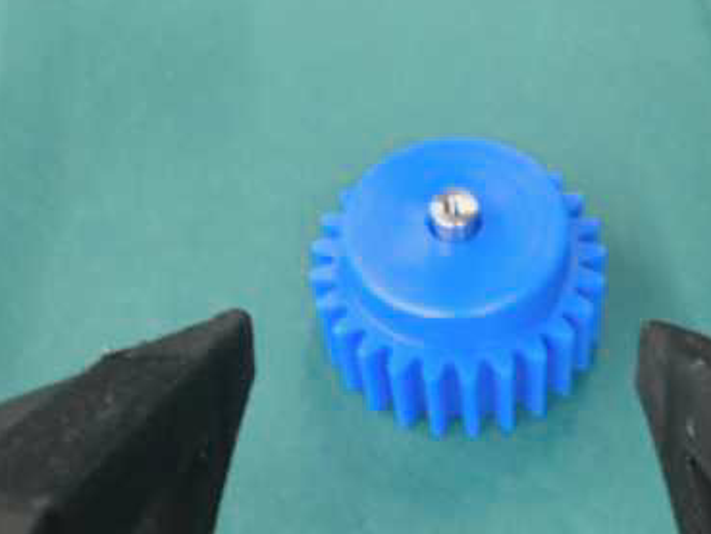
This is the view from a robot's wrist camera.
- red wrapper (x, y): not found
